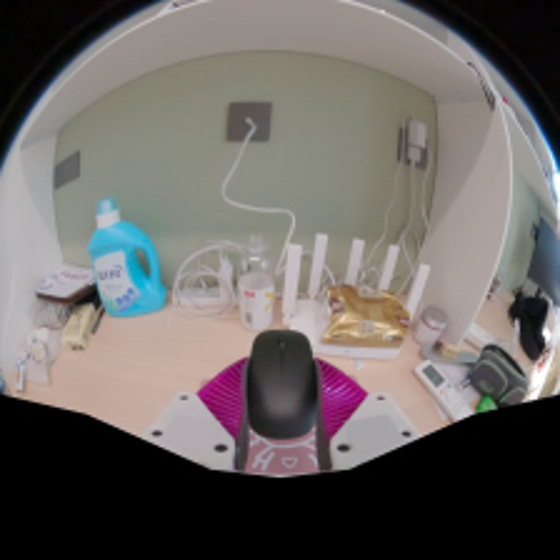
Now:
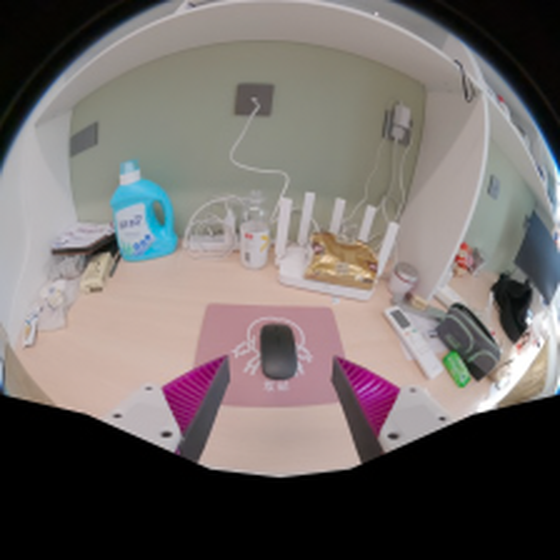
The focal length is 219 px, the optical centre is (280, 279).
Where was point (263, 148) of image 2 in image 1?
[262, 182]
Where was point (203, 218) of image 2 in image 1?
[194, 270]
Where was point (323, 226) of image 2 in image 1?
[337, 272]
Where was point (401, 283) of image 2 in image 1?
[429, 331]
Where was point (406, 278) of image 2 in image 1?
[434, 325]
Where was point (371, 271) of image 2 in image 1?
[401, 326]
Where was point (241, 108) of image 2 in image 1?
[234, 132]
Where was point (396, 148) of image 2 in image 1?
[413, 173]
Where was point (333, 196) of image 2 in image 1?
[349, 237]
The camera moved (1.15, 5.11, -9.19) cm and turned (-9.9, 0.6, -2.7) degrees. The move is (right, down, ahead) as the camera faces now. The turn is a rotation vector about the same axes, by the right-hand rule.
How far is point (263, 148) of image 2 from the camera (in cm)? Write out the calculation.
In image 1: (262, 182)
Lens distortion: too large to triangulate
Depth by eye ≈ 47.2 cm
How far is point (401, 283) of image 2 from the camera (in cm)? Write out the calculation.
In image 1: (429, 331)
Lens distortion: too large to triangulate
Depth by eye ≈ 48.0 cm
